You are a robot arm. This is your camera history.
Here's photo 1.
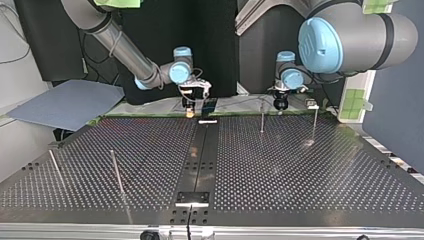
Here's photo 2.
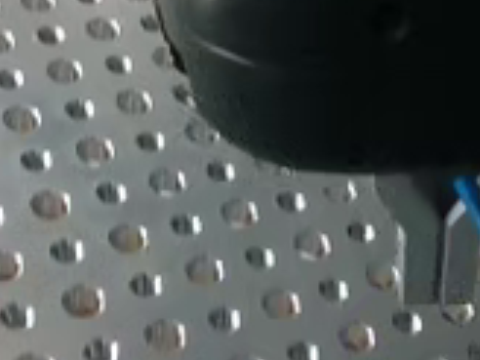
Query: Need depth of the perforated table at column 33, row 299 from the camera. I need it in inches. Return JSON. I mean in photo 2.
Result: {"answer_in": 8.2}
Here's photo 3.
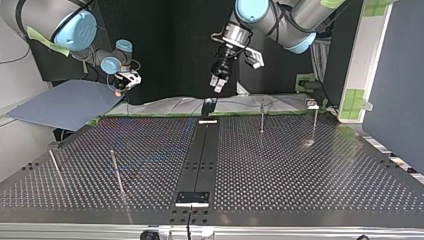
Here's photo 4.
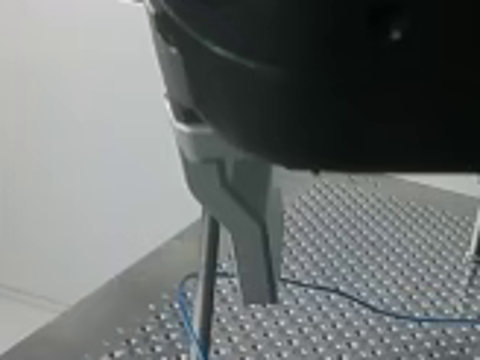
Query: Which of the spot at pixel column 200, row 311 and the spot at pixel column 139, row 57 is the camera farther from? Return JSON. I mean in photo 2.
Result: {"answer": "spot at pixel column 139, row 57"}
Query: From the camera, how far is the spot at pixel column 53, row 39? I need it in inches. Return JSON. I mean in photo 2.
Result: {"answer_in": 10.3}
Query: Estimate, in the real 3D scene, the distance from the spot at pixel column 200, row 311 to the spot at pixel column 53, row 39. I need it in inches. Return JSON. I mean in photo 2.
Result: {"answer_in": 3.8}
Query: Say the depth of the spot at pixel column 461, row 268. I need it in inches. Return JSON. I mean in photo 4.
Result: {"answer_in": 31.2}
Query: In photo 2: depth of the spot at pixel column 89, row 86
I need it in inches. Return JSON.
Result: {"answer_in": 9.8}
